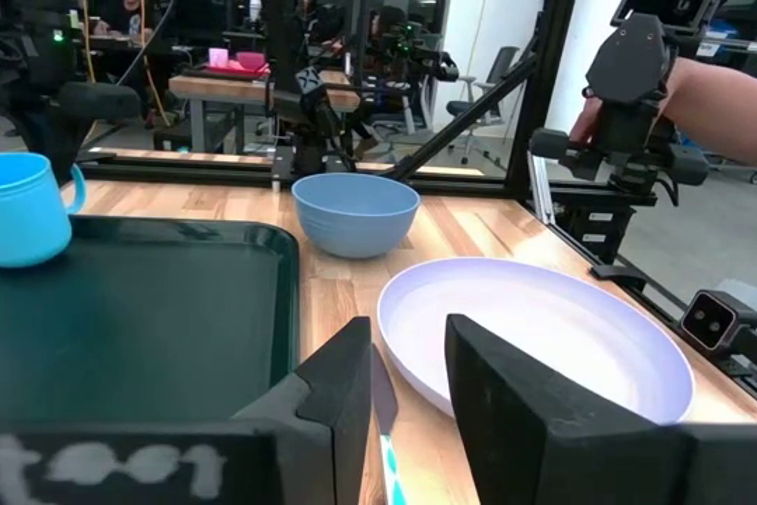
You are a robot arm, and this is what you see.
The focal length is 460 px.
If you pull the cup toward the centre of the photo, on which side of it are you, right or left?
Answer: right
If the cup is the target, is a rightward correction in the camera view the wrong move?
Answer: yes
